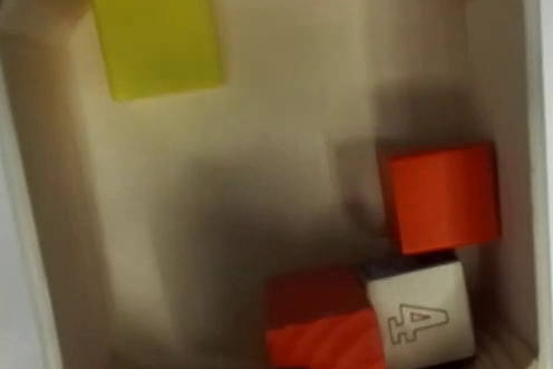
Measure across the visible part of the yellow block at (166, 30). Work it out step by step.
Actual span ≈ 3.1 cm
Edge pixels: (100, 42), (217, 22)
Apparent span = sqrt((217 - 100)^2 + (42 - 22)^2) = 119 px
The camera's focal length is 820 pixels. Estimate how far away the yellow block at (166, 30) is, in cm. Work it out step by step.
Depth = focal length * actual span / apparent span = 820 * 3.1 / 119 = 21.4 cm
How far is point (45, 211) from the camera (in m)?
0.203
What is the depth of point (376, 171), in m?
0.263
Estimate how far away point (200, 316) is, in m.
0.268
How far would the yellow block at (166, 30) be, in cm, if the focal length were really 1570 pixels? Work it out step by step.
Depth = focal length * actual span / apparent span = 1570 * 3.1 / 119 = 40.9 cm
